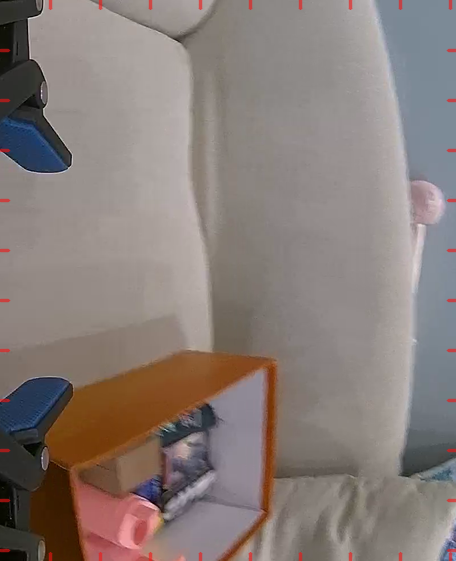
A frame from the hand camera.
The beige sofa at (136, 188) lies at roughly 44.4 centimeters from the camera.
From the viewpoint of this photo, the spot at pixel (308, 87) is 52.9 centimeters away.
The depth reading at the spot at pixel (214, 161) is 56.1 centimeters.
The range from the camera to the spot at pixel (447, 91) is 73.0 centimeters.
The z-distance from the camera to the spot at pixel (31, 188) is 33.3 centimeters.
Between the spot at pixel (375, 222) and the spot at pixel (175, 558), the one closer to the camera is the spot at pixel (175, 558).
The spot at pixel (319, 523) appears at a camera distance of 49.8 centimeters.
